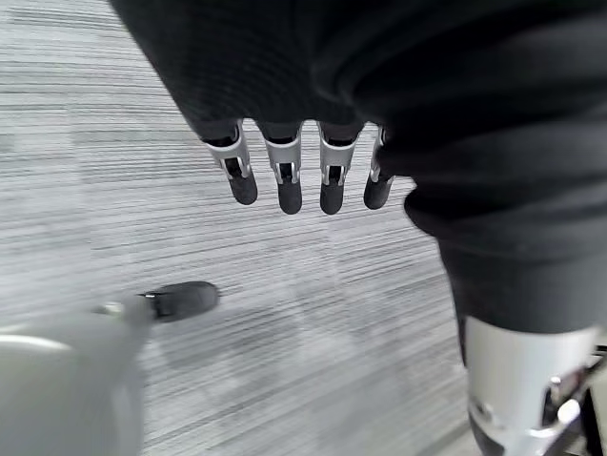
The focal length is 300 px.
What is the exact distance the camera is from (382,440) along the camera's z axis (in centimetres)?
68.3

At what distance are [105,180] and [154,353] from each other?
0.322 metres

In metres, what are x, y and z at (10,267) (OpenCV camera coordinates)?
(-0.468, 0.064, 0.484)

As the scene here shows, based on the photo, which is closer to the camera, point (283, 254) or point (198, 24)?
point (198, 24)

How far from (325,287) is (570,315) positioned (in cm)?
61.3

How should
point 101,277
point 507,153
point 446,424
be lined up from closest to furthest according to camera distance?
point 507,153 < point 101,277 < point 446,424

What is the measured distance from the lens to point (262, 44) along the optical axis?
0.213 ft

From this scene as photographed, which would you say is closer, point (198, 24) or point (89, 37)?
point (198, 24)

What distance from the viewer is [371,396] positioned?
68.3 centimetres

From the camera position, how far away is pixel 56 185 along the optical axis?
52.7cm

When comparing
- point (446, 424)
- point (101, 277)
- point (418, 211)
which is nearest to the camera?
point (418, 211)

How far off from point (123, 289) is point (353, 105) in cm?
58.2

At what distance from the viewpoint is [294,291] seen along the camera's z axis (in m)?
0.638

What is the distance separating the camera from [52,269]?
1.654ft

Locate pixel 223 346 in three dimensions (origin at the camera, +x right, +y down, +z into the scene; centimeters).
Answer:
(-15.5, 23.0, 57.0)

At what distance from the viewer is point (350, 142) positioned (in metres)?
0.147

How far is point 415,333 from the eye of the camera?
0.772 metres

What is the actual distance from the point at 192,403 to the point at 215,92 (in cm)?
61.0

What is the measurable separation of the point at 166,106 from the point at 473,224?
0.668 meters

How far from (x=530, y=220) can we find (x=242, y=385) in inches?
24.60

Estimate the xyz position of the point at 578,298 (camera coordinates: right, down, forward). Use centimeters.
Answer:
(6.2, 1.6, 6.5)

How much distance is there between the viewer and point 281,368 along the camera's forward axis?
1.989ft

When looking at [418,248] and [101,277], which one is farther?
[418,248]
